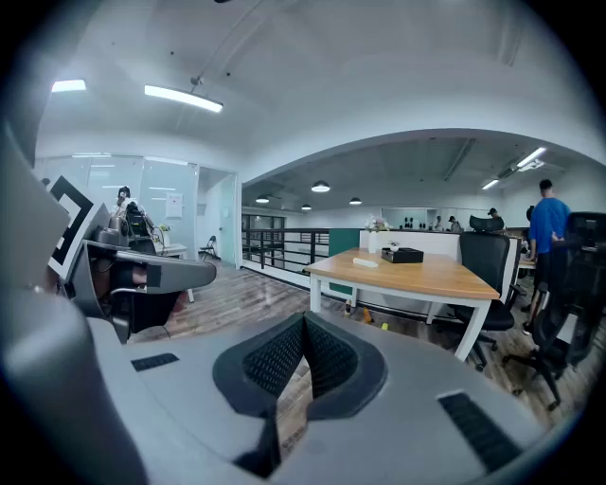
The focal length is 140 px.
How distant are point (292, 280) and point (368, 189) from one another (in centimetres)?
493.6

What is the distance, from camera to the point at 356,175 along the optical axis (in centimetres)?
482.4

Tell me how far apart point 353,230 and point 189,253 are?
117.15 inches

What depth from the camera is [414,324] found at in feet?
3.872

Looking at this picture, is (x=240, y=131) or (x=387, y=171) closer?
(x=240, y=131)

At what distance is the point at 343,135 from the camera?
1691mm

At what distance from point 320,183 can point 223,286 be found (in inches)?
132.07

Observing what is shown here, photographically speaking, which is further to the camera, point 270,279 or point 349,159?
point 349,159

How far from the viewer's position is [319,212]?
6.409 meters

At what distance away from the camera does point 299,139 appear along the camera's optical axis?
2.142 meters

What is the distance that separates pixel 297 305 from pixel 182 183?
302.4 centimetres

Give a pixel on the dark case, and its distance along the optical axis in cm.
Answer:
(407, 255), 87.2 cm

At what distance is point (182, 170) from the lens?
2.108 metres

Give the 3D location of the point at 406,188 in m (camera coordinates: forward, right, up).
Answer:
(4.546, 3.805, 2.023)

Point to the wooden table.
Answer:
(445,278)

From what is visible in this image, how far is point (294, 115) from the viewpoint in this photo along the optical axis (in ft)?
7.081

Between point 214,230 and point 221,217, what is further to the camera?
point 214,230

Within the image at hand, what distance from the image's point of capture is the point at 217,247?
4.113 m

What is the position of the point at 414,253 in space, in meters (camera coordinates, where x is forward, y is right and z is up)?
(0.865, 0.765, -0.082)
